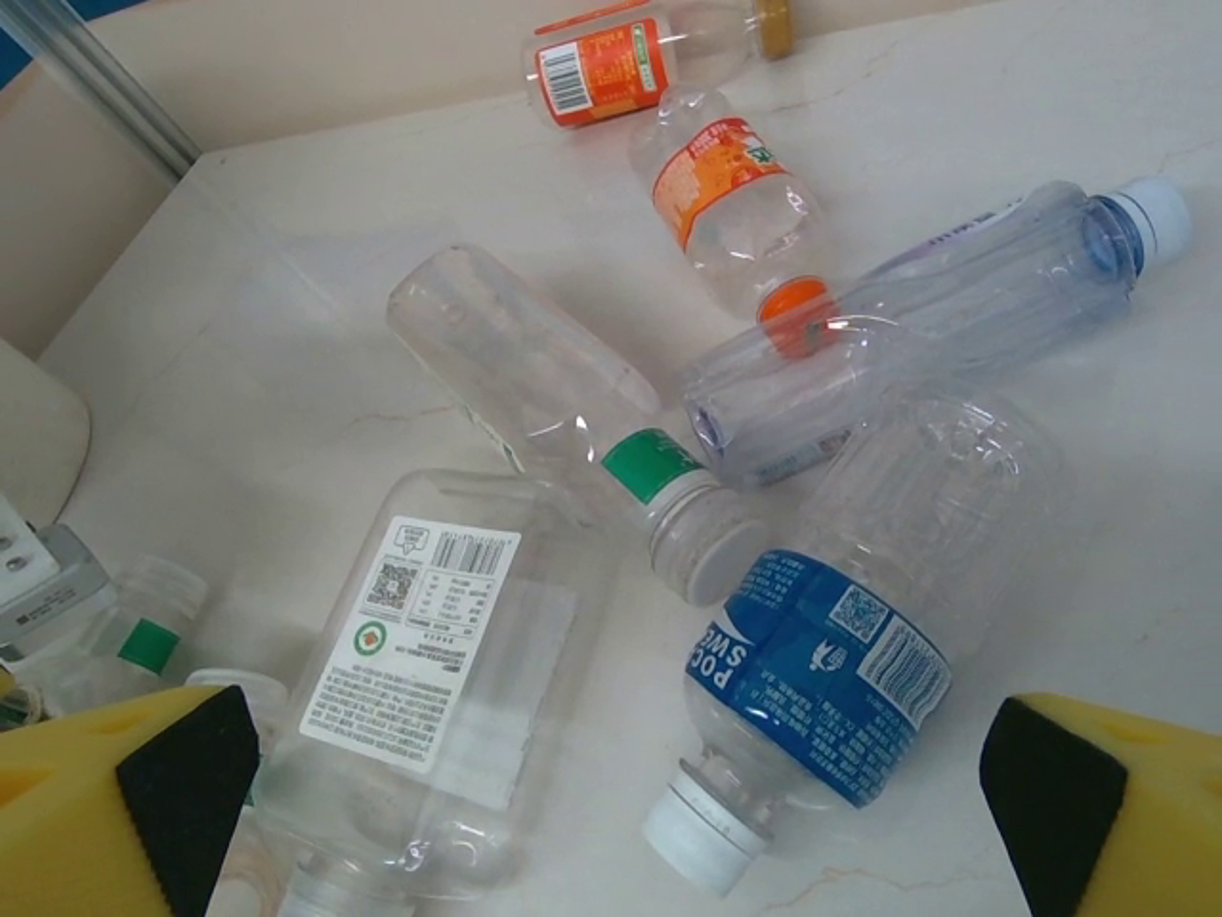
Estimate depth: the blue-labelled bottle at pixel (821,669).

19.0 cm.

From this photo, how wide is the blue-labelled bottle at pixel (821,669)?

6.0 cm.

What is the real-world size of the blue-labelled bottle at pixel (821,669) at its longest?

16.1 cm.

